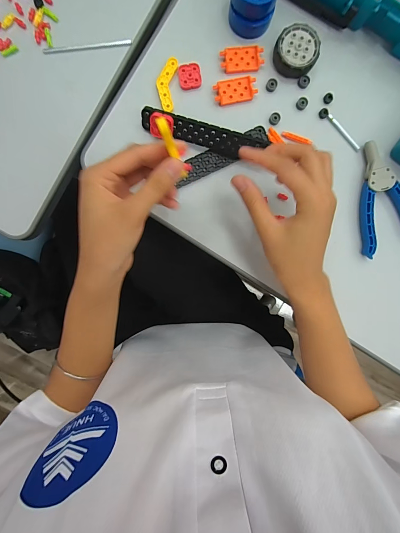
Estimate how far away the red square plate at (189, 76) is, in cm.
31.8
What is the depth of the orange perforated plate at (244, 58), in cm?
31.7
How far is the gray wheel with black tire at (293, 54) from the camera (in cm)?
31.3
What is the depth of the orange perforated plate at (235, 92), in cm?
31.9
